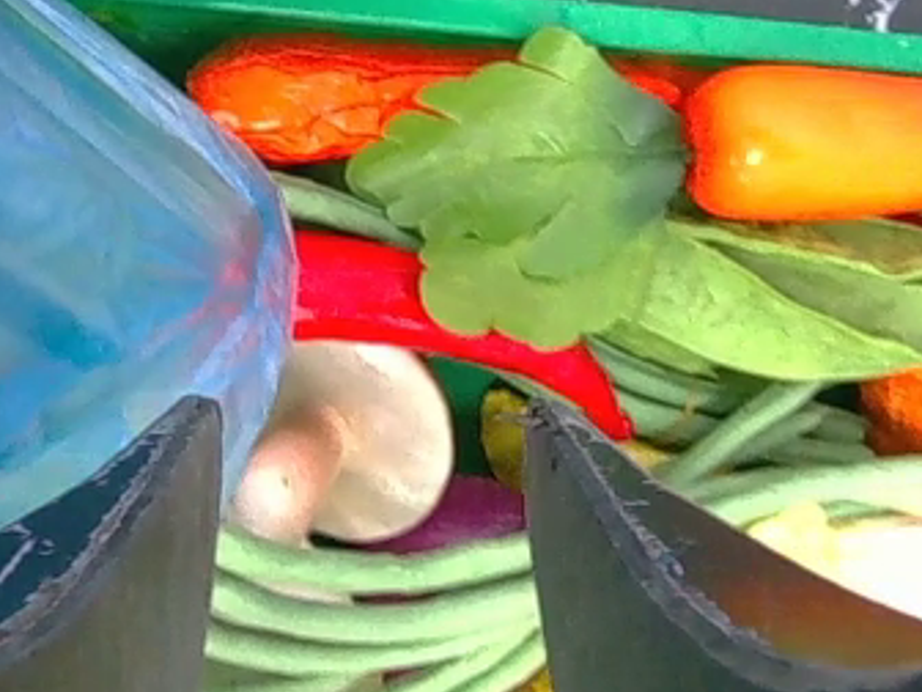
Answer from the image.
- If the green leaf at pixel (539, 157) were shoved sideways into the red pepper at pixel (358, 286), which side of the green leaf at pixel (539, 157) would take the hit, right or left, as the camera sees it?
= left
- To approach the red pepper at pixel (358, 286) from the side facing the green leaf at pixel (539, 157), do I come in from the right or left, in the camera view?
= right
